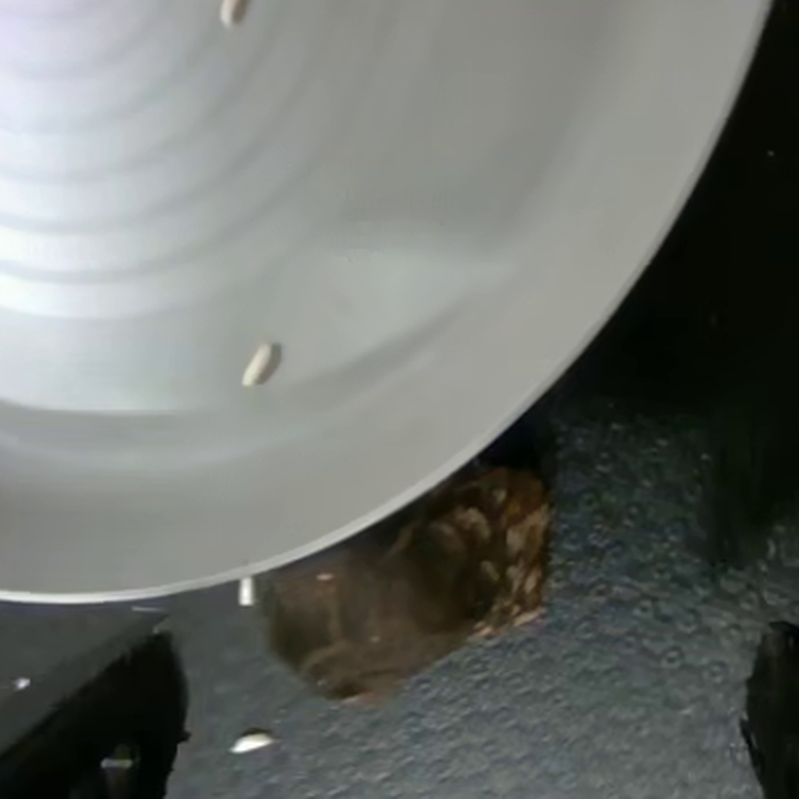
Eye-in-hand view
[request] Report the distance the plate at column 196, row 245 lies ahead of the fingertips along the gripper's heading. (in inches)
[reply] 1.4 in
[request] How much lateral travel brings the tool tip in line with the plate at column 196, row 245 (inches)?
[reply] Left 1.5 in
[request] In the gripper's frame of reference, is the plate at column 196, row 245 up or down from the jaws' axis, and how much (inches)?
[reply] Up 1.7 in
